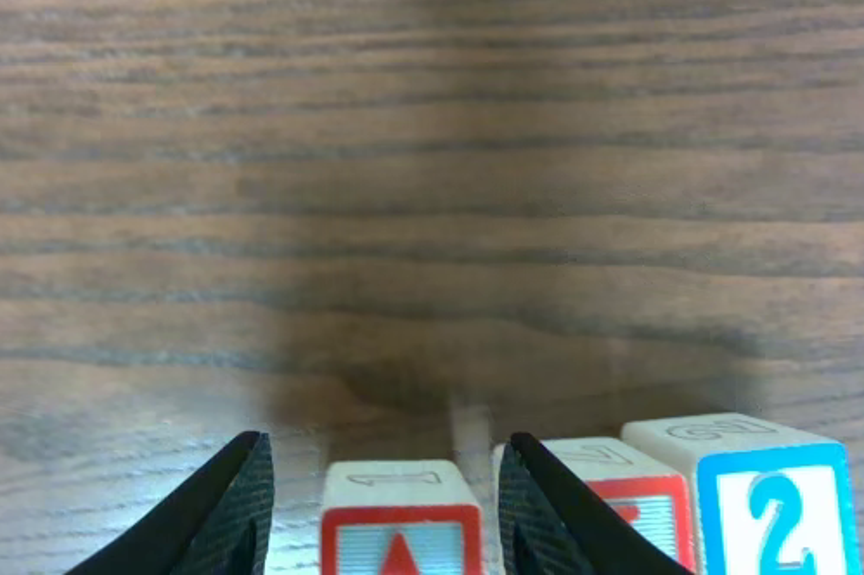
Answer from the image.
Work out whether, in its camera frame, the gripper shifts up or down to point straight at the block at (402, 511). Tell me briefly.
Nudge it down.

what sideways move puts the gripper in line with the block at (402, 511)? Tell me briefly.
Close to 5 mm to the right.

